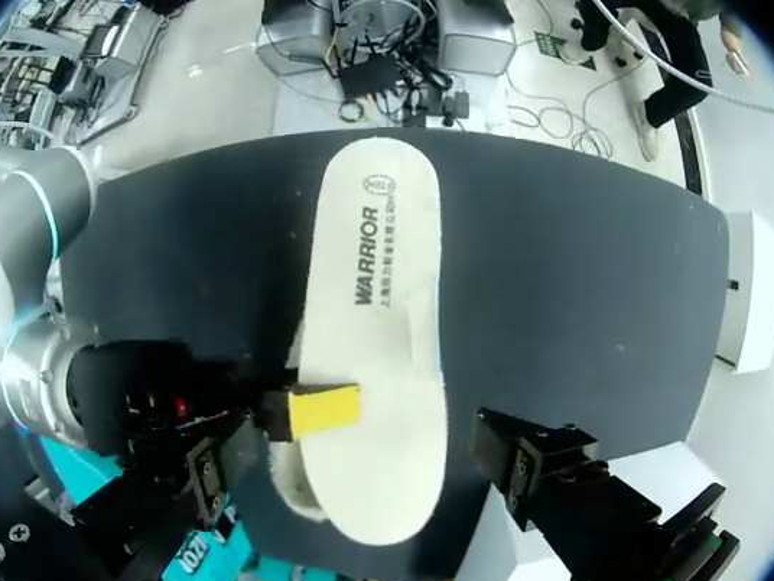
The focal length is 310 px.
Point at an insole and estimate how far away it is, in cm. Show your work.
Position in the image: (374, 470)
Edges: (303, 342), (438, 339)
Apparent size = √((438 - 303)² + (342 - 339)²) = 135 px
Physical size ≈ 7.1 cm
Distance from the camera = focal length × physical size / apparent size = 310 × 7.1 / 135 = 16.3 cm
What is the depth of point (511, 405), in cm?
29.3
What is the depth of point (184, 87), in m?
0.98
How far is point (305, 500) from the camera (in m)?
0.20
